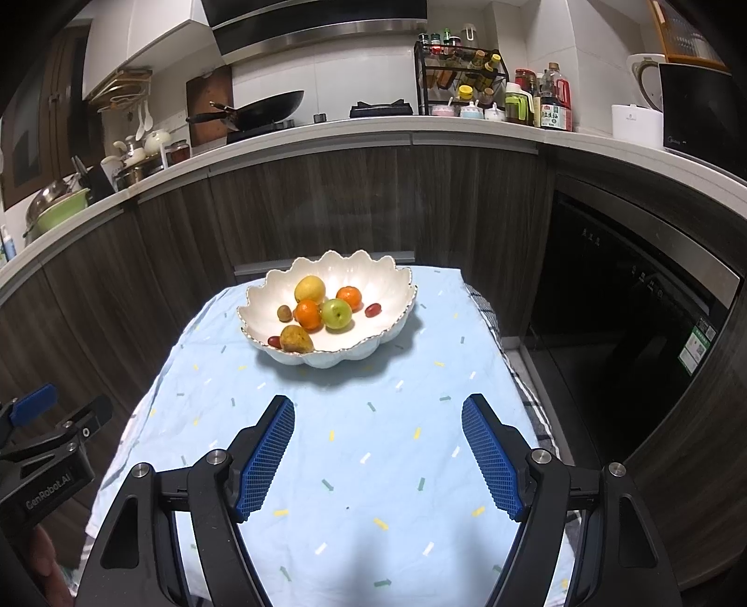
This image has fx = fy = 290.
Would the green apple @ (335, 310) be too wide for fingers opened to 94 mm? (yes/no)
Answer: No
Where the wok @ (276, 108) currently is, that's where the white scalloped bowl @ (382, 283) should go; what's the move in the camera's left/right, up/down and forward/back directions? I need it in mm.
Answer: left by 355; up by 661; forward by 231
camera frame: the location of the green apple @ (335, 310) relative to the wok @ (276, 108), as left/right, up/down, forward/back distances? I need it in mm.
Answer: right by 284; down by 712; back by 311
